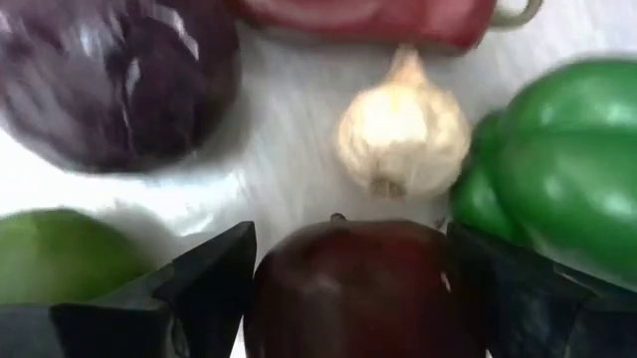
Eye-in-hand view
With the gripper opened to 20mm, will the garlic bulb fit between the fingers? (yes/no)
No.

How far would I have to move to get from the green pepper at [557, 189] to the garlic bulb at [404, 134] in a straight line?
43mm or so.

I'd like the distance from the camera to the dark red round fruit.
Maybe 74mm.

